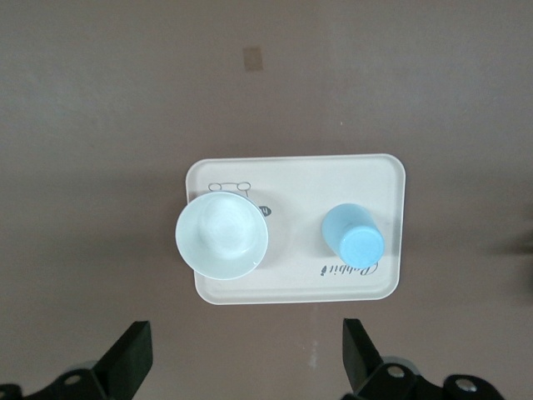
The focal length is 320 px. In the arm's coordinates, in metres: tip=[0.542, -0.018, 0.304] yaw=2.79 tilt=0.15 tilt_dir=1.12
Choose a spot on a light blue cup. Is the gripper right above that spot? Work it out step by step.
Light blue cup: pixel (351, 233)
Spot straight below the gripper: (264, 197)
Gap right in the image: about 0.105 m
Gap up in the image: about -0.028 m
Image right, in the arm's axes = (cos(yaw), sin(yaw)) = (cos(2.79), sin(2.79)) = (-0.939, 0.344)
Image up, in the arm's axes = (-sin(yaw), cos(yaw)) = (-0.344, -0.939)
Move = gap right * image right + gap up * image up = 0.105 * (-0.939, 0.344) + (-0.028) * (-0.344, -0.939) = (-0.089, 0.062) m
Target = tip + move = (0.542, -0.018) + (-0.089, 0.062) = (0.453, 0.044) m
Length of the move = sqrt((-0.089)^2 + 0.062^2) = 0.108 m
Lined up (within 0.02 m)? 0.108 >= 0.02, so no
